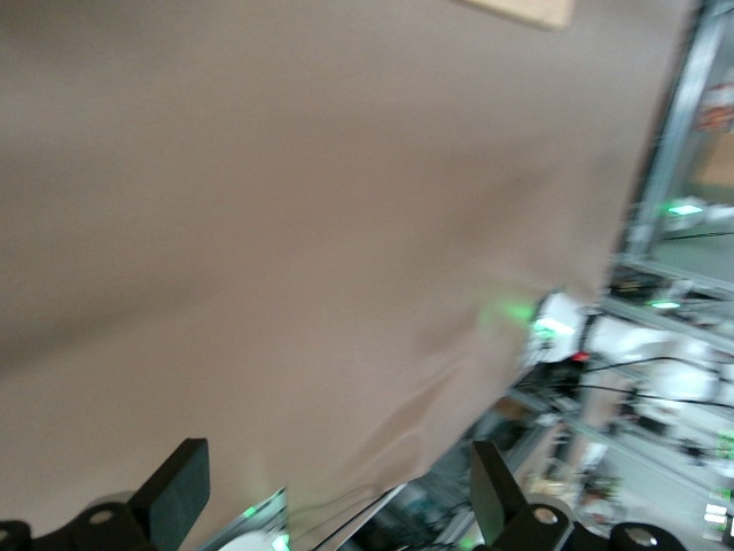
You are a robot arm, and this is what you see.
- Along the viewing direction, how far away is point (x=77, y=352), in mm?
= 357
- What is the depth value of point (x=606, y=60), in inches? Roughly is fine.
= 40
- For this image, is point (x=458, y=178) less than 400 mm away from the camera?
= no
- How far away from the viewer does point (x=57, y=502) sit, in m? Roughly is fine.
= 0.39
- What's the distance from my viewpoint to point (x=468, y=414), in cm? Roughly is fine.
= 111
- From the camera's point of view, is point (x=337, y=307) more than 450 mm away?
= yes
